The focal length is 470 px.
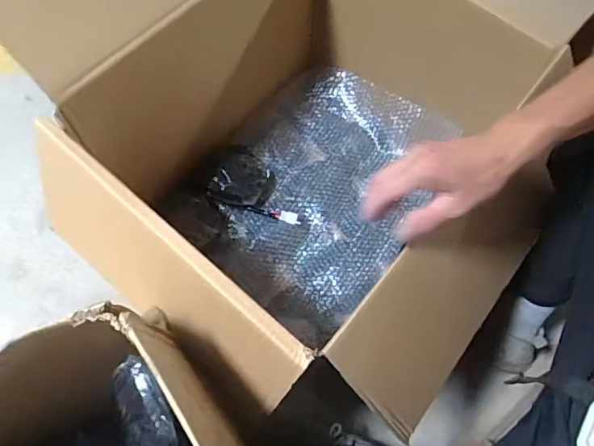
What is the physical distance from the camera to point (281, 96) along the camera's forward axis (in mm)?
968

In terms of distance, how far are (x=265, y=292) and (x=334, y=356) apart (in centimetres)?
37.8

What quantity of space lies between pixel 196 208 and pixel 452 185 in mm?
500

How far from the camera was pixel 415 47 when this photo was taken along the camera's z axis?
34.99 inches

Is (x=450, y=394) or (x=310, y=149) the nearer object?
(x=450, y=394)

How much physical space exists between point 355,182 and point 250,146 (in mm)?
216

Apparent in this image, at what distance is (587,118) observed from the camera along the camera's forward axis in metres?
0.427

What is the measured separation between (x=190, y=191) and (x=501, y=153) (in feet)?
1.786

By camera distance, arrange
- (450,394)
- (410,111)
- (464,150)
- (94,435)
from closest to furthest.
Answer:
(464,150)
(94,435)
(450,394)
(410,111)

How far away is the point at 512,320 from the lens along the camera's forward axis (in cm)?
77.0

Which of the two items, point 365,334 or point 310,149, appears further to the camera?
point 310,149

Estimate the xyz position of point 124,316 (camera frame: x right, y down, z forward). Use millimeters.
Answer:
(-158, 85, 426)

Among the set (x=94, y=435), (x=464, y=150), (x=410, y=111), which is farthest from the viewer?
(x=410, y=111)

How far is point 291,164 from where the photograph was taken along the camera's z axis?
923mm

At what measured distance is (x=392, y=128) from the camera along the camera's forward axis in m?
0.919

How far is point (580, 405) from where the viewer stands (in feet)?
1.509

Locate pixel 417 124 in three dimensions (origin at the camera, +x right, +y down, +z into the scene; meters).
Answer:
(0.231, -0.189, 0.890)

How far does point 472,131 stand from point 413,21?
1.018 ft

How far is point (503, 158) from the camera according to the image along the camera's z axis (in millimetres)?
445

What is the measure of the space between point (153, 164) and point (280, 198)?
0.797 feet

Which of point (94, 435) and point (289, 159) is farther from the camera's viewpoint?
point (289, 159)

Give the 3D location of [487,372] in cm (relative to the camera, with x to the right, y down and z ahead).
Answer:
(32.5, 25.4, 79.6)

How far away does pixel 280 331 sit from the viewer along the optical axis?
1.490ft
